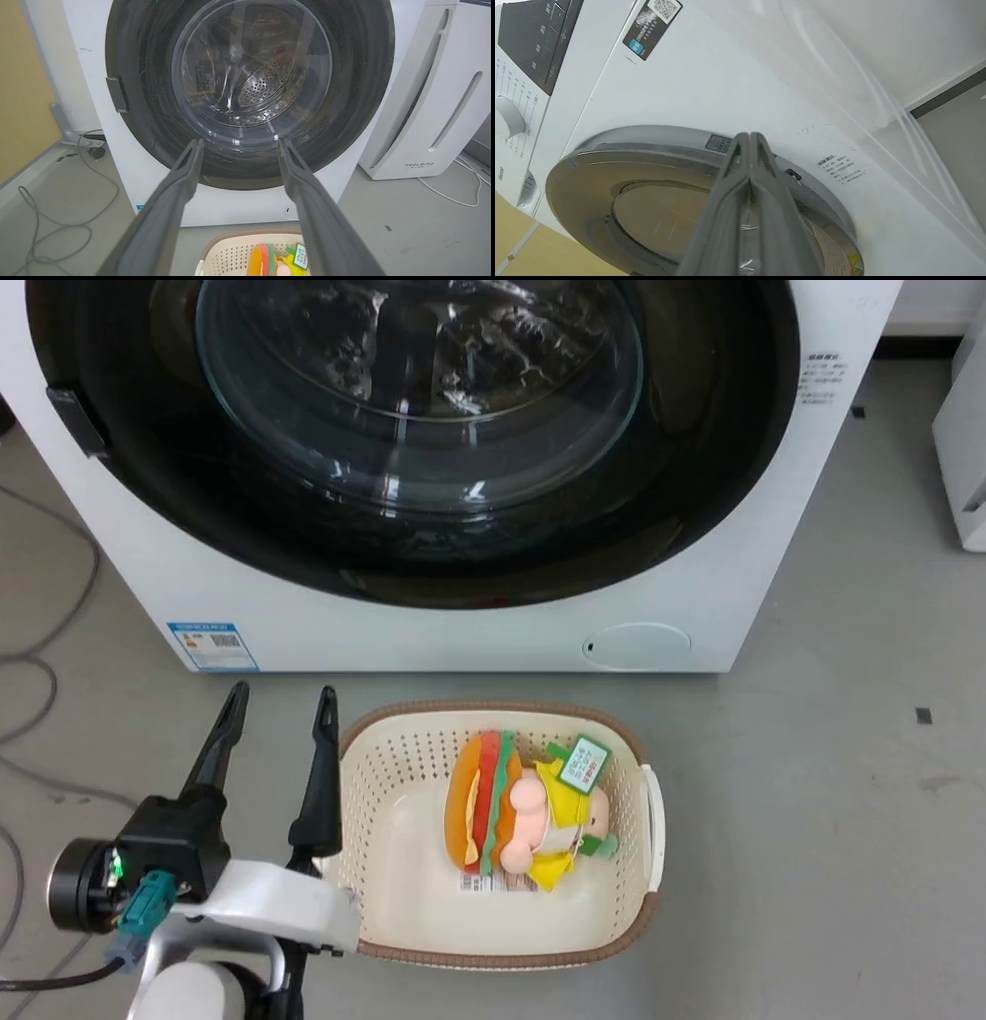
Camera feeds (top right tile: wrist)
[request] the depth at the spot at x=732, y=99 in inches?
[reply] 9.3 inches.
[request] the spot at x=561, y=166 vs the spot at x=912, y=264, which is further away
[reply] The spot at x=912, y=264.
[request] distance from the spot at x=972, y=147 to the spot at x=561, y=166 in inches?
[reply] 33.6 inches.
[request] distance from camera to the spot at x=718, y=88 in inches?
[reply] 9.1 inches.
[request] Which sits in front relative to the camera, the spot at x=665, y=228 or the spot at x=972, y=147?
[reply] The spot at x=665, y=228.
